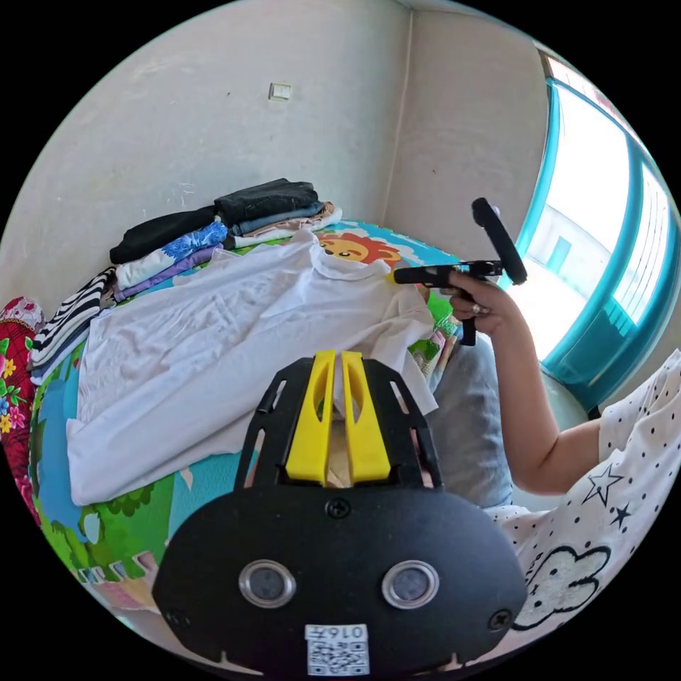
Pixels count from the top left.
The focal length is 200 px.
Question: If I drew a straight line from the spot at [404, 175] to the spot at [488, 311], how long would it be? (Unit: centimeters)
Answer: 173.1cm

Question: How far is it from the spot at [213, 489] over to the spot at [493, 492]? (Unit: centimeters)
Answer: 43.9cm

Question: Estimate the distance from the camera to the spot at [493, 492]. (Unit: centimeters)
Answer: 23.6cm

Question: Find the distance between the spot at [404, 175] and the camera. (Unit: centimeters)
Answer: 129.8cm

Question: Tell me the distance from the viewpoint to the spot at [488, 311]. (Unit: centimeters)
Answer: 21.7cm

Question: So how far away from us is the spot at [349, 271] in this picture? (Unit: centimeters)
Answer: 47.0cm

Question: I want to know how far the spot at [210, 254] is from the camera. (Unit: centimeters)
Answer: 54.8cm

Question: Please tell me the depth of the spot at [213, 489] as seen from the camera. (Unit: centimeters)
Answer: 16.2cm

